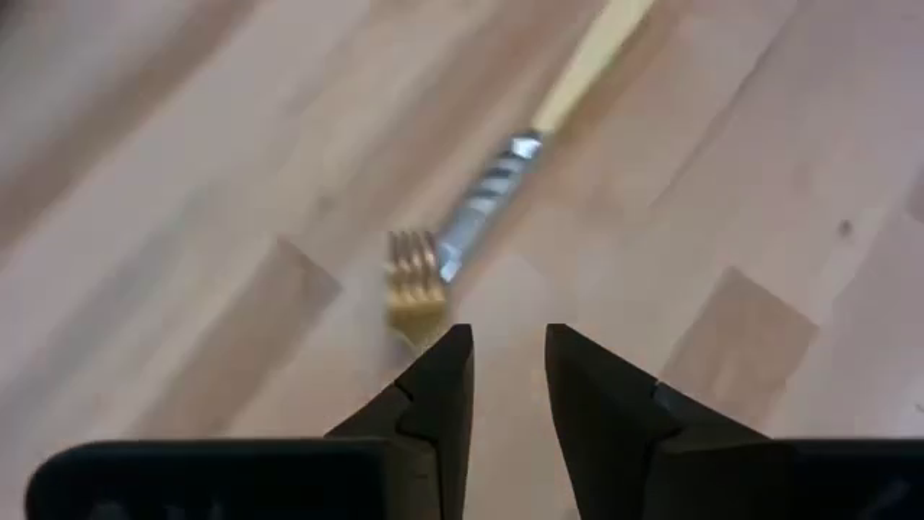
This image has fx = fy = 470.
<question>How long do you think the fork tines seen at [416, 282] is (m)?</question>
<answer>Maybe 0.050 meters.</answer>
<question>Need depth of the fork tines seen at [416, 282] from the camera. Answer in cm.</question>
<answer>The depth is 20.6 centimeters.</answer>
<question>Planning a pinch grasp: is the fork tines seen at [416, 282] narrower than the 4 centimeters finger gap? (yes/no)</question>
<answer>Yes.</answer>
